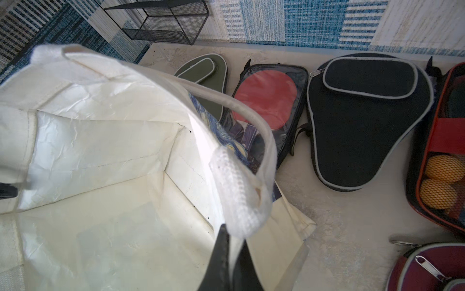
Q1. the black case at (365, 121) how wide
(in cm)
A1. 24.6 centimetres.

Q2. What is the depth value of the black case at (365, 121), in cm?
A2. 30.2 centimetres.

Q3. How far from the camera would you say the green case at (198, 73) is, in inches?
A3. 20.7 inches.

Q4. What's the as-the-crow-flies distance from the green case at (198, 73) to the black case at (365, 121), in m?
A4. 0.451 metres.

